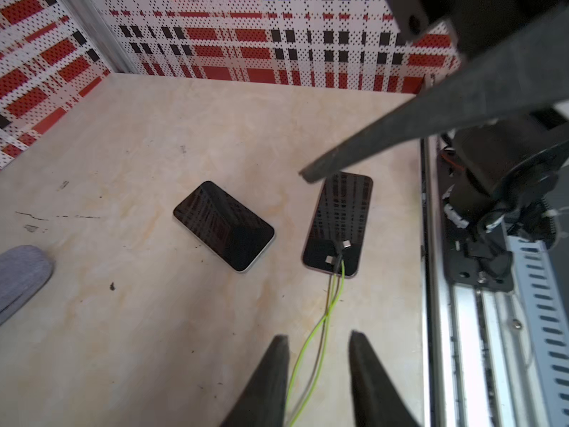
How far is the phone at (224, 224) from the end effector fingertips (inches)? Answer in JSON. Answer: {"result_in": 10.6}
